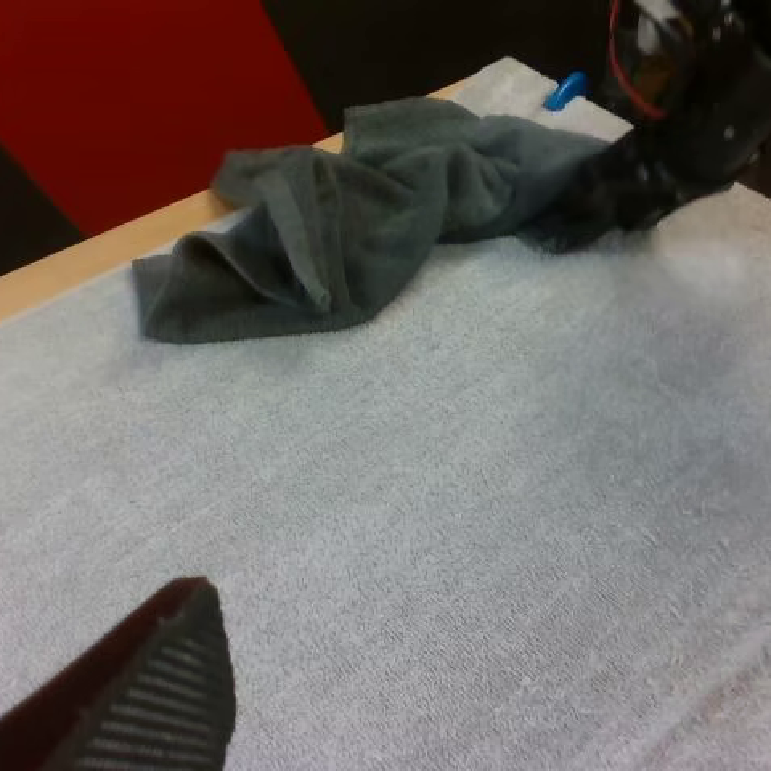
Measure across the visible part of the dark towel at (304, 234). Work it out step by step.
True size ~ 28.8 cm
Edges: (139, 294), (580, 135)
Size in the image = sqrt((580 - 139)**2 + (294 - 135)**2) = 469 px
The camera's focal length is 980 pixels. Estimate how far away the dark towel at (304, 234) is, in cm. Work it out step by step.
Depth = focal length * true size / size in the image = 980 * 28.8 / 469 = 60.2 cm
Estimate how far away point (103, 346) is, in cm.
53.6
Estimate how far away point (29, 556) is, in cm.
44.2
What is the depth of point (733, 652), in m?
0.420
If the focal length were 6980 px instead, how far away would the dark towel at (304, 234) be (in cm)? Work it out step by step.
Depth = focal length * true size / size in the image = 6980 * 28.8 / 469 = 428.6 cm
